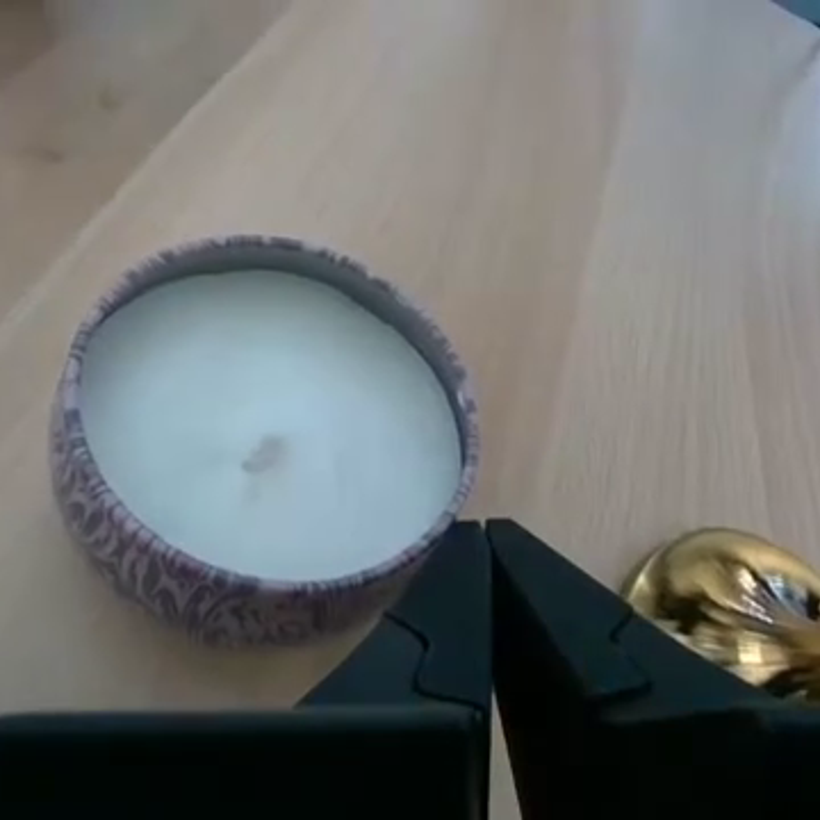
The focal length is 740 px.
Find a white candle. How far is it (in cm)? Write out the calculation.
Position in the image: (272, 422)
Opposite edges: (85, 425), (454, 425)
Span in pixels = 454 − 85 = 369 px
Real span ≈ 5.5 cm
Distance = focal length × real span / span in pixels = 740 × 5.5 / 369 = 11.0 cm
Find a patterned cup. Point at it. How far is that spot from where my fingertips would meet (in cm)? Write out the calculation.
Where the fingertips would meet: pixel (474, 546), depth ≈ 11.0 cm
Patterned cup: pixel (235, 611), depth ≈ 9.6 cm
Ahead = object depth − fingertip depth = 9.6 − 11.0 = -1.4 cm
Right of the fingertips ≈ -3.2 cm
Down from the fingertips ≈ 0.6 cm
Distance = √(ahead² + right² + down²) = √((-1.4)² + (-3.2)² + 0.6²) = 3.5 cm
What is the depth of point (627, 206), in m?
0.217
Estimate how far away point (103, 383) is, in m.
0.105
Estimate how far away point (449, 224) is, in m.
0.186
